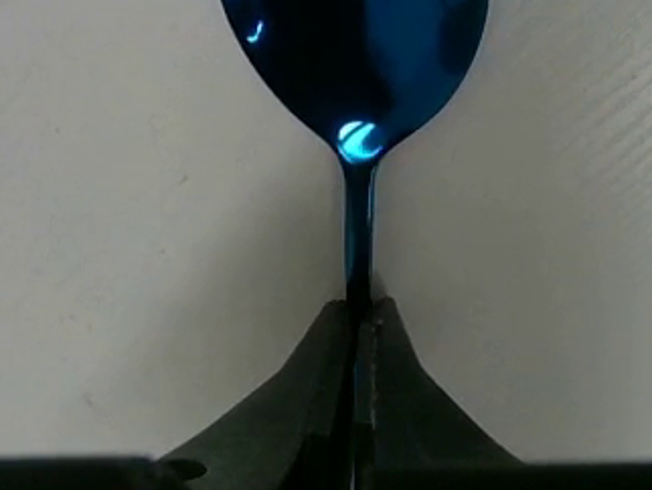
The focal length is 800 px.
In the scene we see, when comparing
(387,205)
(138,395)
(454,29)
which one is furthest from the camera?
(138,395)

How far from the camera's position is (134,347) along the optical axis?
0.164 meters

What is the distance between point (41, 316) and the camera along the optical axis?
0.537 ft

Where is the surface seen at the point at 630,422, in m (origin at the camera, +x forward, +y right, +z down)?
(0.159, 0.062, 0.036)

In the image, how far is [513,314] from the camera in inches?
5.93

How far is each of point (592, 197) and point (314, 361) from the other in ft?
0.196

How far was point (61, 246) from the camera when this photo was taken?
15.5 centimetres

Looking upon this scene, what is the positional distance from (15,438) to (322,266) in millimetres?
82

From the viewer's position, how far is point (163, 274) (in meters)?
0.156

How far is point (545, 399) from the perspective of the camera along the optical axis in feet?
0.522

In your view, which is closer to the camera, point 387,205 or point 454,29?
point 454,29

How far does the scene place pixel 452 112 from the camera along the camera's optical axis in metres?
0.133

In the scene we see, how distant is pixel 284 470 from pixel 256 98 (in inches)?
3.05

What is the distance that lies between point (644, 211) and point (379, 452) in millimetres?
81

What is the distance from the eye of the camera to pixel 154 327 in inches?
6.36

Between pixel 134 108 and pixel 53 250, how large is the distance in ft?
0.113

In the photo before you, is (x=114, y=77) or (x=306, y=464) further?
(x=114, y=77)

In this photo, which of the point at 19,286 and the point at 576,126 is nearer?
the point at 576,126

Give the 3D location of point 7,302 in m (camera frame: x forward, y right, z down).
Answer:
(0.163, -0.062, 0.011)

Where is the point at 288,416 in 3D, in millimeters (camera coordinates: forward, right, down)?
(93, -4, 20)

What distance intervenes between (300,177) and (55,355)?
0.066m

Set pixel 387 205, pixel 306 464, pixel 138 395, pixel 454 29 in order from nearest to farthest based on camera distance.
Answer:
1. pixel 306 464
2. pixel 454 29
3. pixel 387 205
4. pixel 138 395

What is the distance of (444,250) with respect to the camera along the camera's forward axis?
0.146 meters
